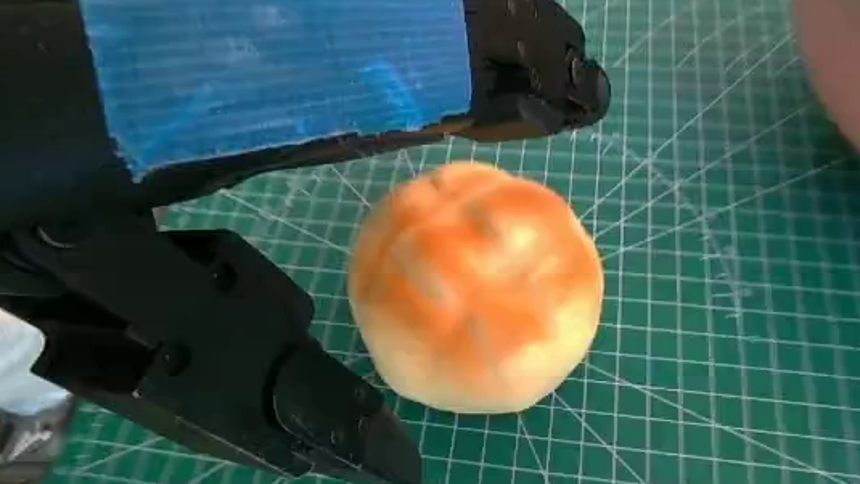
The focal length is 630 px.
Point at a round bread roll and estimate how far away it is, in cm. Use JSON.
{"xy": [475, 269], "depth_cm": 16.5}
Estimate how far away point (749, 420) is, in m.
0.185
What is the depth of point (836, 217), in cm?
21.6
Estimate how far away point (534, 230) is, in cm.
17.1
